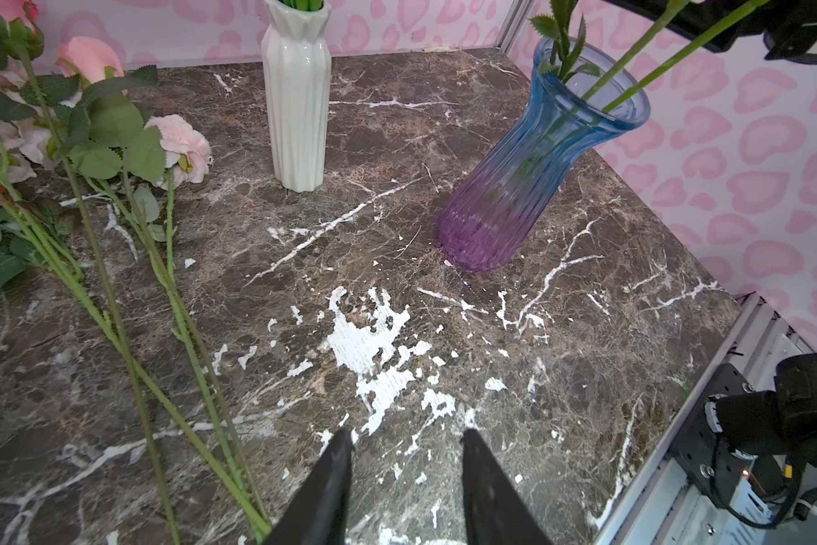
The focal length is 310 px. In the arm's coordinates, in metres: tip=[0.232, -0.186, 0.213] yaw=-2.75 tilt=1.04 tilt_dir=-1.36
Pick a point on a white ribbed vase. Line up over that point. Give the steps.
White ribbed vase: pixel (297, 93)
Where the gripper would land: (339, 461)
Gap right in the image ~ -0.079 m
Gap up in the image ~ 0.265 m
Image right, in the arm's axes = (cos(yaw), sin(yaw)) = (cos(-2.75), sin(-2.75)) = (-0.924, -0.382)
Image up, in the arm's axes = (-sin(yaw), cos(yaw)) = (0.382, -0.924)
Move = gap right * image right + gap up * image up = -0.079 * (-0.924, -0.382) + 0.265 * (0.382, -0.924) = (0.174, -0.215) m
Target = tip + move = (0.232, -0.186) + (0.174, -0.215) = (0.406, -0.401) m
Length of the move = sqrt(0.174**2 + (-0.215)**2) = 0.277 m
Lined up before moving (within 0.02 m)? 0.277 >= 0.02, so no
